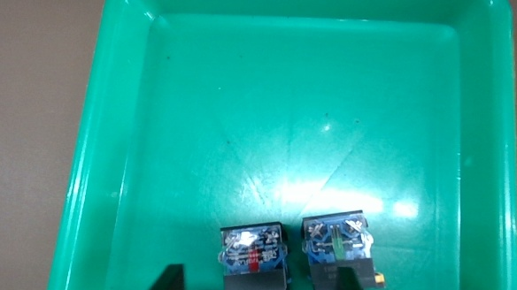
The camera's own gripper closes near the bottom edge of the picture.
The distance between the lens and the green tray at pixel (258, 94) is 22 cm.
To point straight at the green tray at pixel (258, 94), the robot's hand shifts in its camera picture up.
